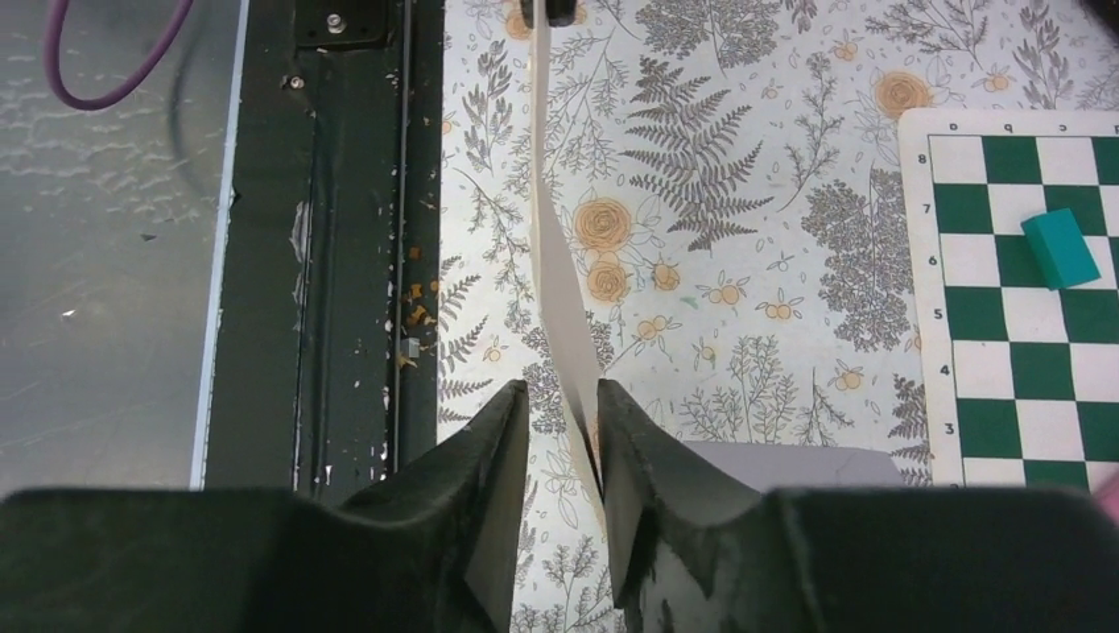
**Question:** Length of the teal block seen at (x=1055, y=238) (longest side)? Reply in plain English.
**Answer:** Roughly 4.9 cm at its longest.

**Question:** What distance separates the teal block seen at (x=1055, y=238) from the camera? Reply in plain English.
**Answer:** Approximately 36.6 cm.

